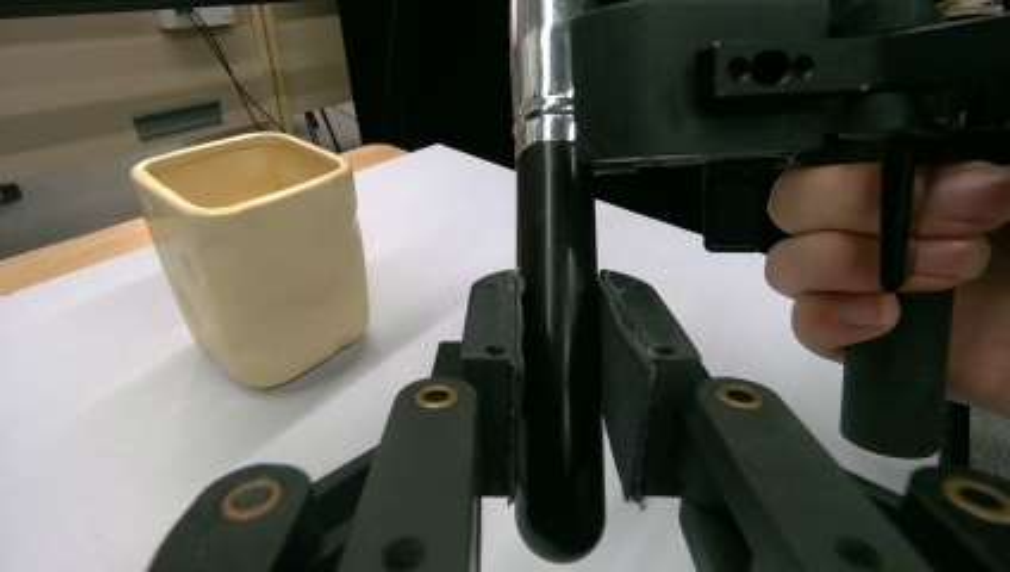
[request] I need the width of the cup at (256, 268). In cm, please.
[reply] around 9.6 centimetres
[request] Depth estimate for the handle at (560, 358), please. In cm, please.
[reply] around 8.8 centimetres
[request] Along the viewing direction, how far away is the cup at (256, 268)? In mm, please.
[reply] around 233 millimetres
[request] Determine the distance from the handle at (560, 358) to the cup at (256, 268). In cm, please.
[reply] around 19.1 centimetres
